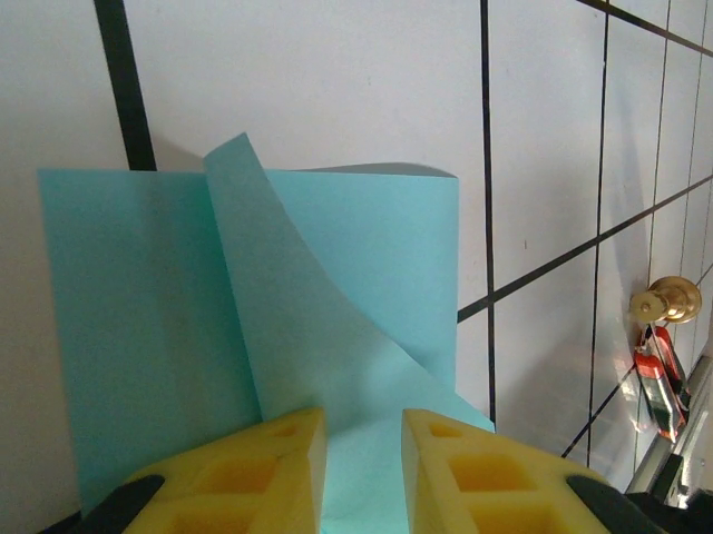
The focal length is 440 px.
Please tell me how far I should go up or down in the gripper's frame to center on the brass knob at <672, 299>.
down: 6.2 cm
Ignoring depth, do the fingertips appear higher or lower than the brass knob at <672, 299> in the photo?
lower
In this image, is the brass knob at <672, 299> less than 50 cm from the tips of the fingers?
yes
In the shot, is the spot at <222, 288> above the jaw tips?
yes
